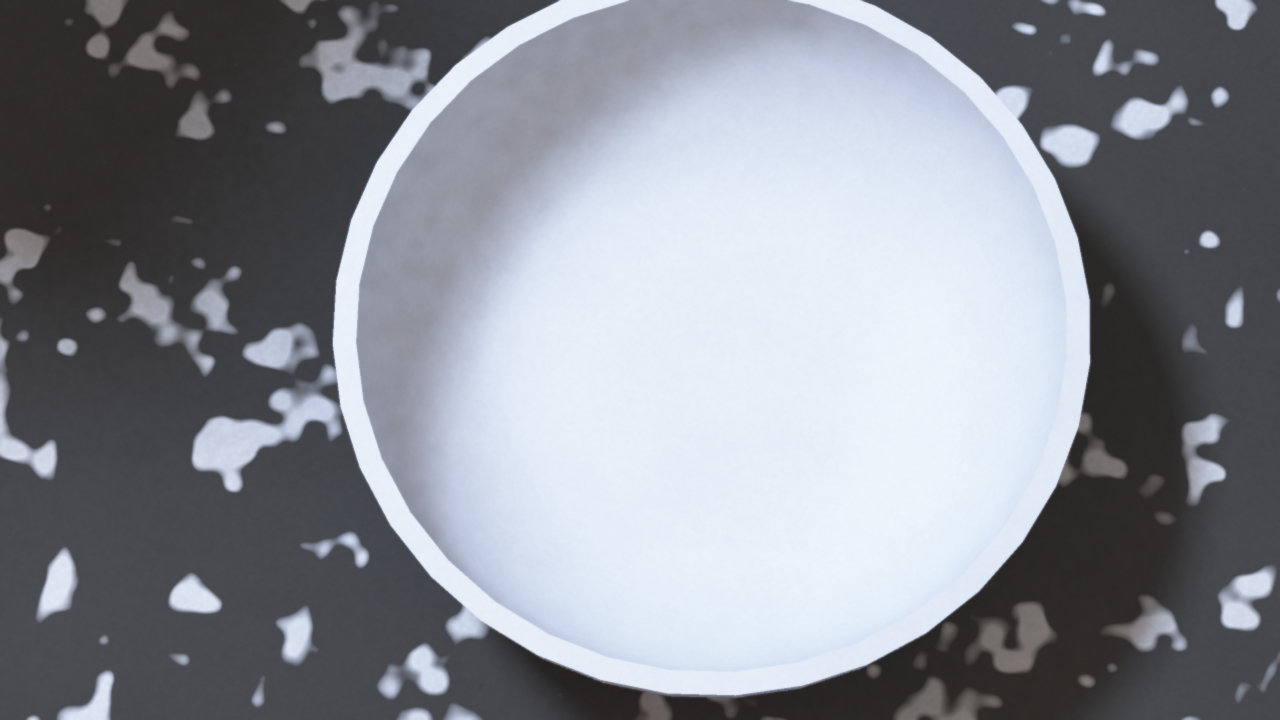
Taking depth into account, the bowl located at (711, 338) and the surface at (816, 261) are 18 millimetres apart.
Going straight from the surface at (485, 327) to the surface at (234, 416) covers 37 millimetres.
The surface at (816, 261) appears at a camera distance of 475 millimetres.
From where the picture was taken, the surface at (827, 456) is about 467 millimetres away.
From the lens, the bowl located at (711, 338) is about 472 millimetres away.
